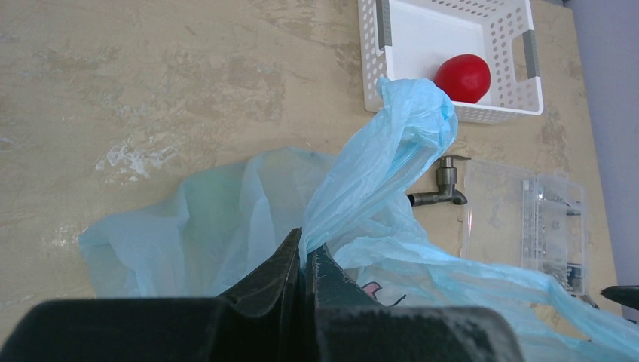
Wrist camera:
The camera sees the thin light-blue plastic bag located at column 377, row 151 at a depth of 12 cm.
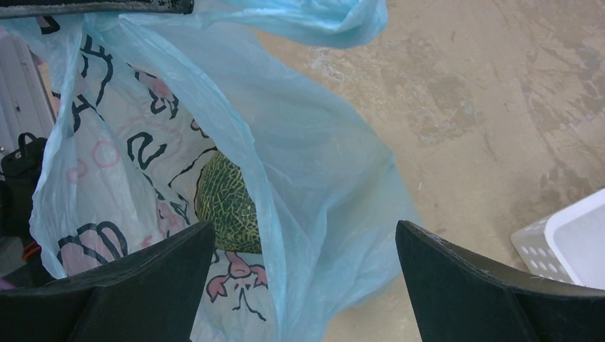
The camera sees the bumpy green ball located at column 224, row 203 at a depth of 26 cm.
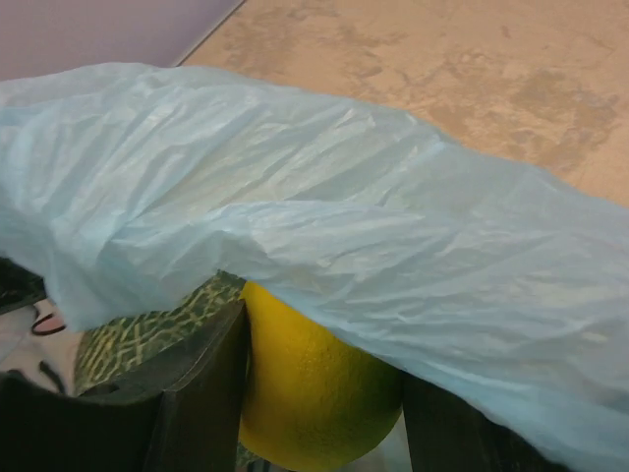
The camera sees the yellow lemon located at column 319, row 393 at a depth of 11 cm.
